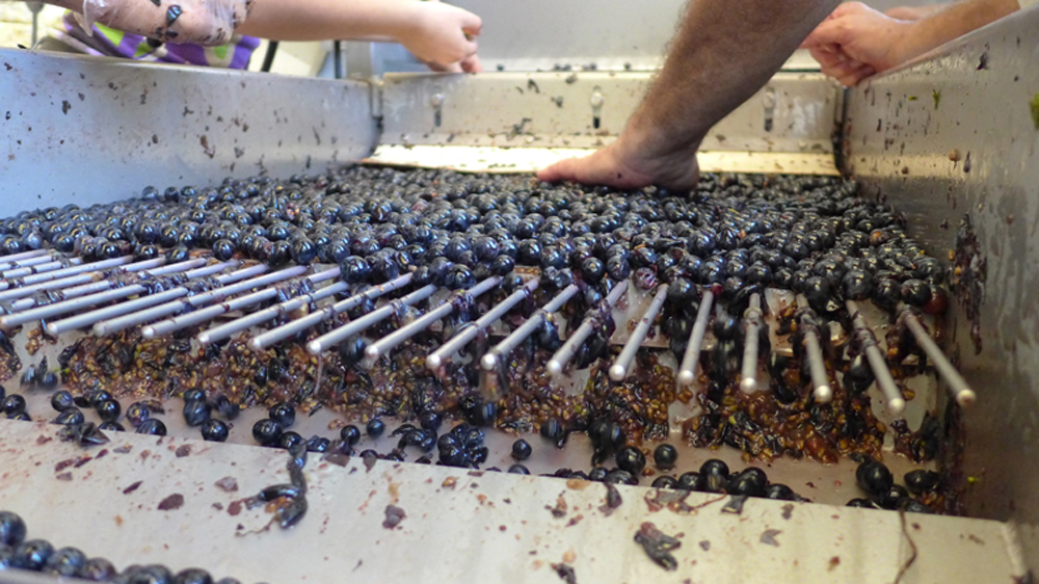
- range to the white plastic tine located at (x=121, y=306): 20.4 in.
